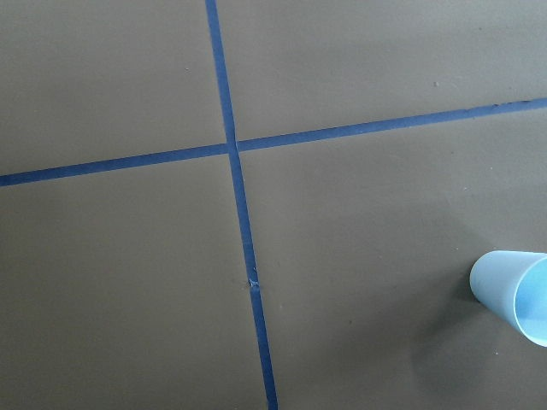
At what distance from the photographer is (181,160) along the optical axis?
1.236 ft

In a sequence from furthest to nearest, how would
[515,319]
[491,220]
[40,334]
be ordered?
[491,220] > [40,334] > [515,319]

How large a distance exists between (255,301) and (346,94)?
0.718 ft

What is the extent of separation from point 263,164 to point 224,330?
164 mm

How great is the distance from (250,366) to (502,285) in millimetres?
239

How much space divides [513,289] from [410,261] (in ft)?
0.31

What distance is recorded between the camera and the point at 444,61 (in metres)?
0.39

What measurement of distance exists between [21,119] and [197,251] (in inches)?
7.97

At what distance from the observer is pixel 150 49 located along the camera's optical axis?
371 millimetres

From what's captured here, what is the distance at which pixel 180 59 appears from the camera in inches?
14.71

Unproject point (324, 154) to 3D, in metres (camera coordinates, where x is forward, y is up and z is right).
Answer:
(0.386, 0.052, 0.049)

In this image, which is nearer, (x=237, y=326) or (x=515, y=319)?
(x=515, y=319)

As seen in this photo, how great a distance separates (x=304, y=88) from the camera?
0.38 m

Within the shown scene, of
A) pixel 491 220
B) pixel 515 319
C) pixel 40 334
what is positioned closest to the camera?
pixel 515 319

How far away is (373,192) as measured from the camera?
1.280ft

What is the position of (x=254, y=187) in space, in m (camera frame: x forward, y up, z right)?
(0.382, 0.019, -0.019)

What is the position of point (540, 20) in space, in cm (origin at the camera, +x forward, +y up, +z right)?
(39.7, 18.8, 26.8)

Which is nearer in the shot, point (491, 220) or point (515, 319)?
point (515, 319)

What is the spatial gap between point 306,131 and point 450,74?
0.507 feet

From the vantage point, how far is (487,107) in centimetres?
39.6

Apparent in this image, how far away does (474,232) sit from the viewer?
39.9 cm

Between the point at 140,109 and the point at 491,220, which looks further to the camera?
the point at 491,220

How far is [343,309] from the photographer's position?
0.39 m
